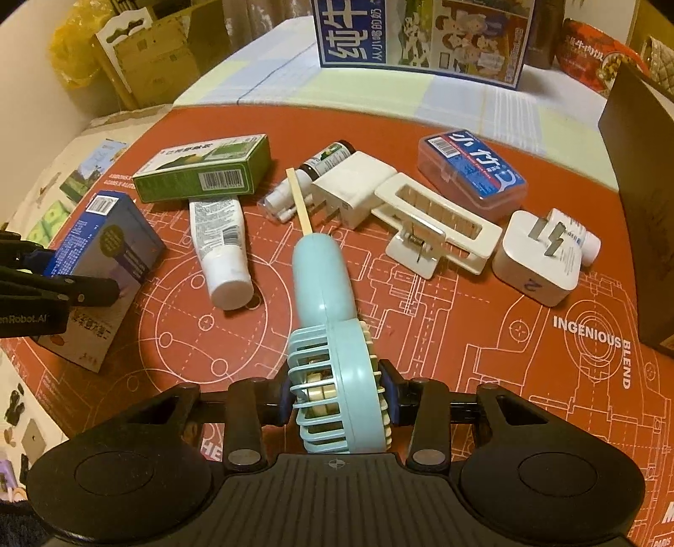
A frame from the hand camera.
Comparing point [344, 405] with point [79, 272], the nearer to the camera is point [344, 405].
The distance from the camera to point [378, 442] is 94 millimetres.
The direct distance between point [378, 442] and point [344, 405] works out to 17 millimetres.
The distance from the camera to point [388, 328] is 182 millimetres.
